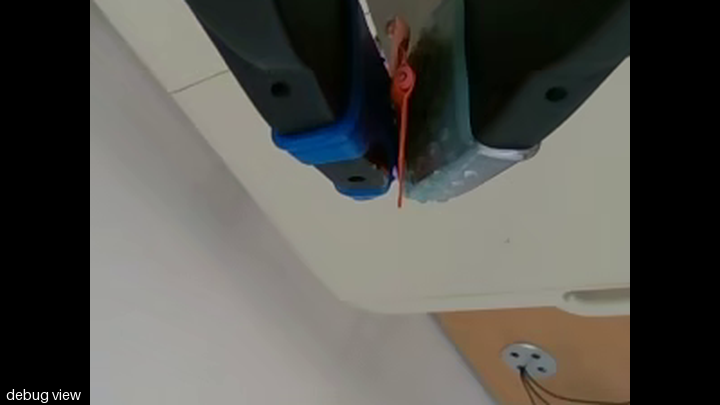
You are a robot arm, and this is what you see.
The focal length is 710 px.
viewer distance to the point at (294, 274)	32 inches
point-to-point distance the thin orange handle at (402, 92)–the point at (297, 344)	28 inches
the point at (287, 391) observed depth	30 inches
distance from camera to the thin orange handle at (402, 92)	5 inches
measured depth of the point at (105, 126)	26 inches
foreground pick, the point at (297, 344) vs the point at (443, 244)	The point at (443, 244)
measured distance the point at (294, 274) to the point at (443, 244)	12 inches
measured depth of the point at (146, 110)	27 inches
